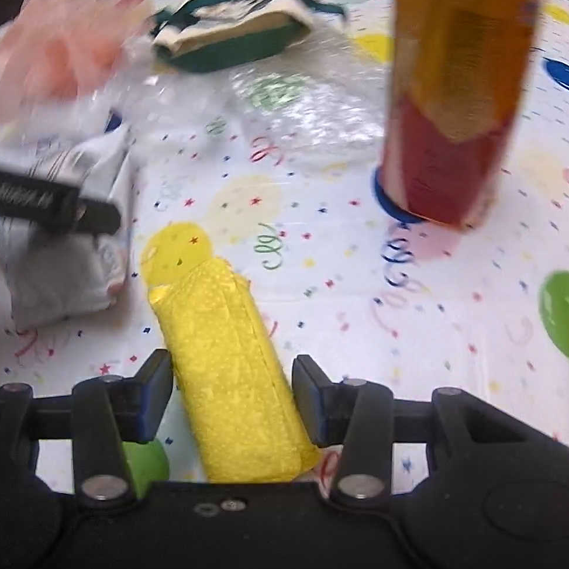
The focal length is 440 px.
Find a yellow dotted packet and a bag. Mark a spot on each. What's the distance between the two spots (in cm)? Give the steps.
Yellow dotted packet: at (233, 365), depth ≈ 14.3 cm
Bag: at (238, 31), depth ≈ 28.0 cm
Offset in the image plane ≈ 19.6 cm
Depth offset = 28.0 - 14.3 = 13.7 cm
Distance = √(offset in the image plane² + depth offset²) = √(19.6² + 13.7²) = 23.9 cm
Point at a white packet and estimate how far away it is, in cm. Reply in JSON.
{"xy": [69, 264], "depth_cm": 18.7}
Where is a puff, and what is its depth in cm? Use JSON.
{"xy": [57, 49], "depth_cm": 26.2}
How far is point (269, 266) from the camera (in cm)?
21.6
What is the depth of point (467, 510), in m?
0.050
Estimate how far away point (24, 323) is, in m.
0.203
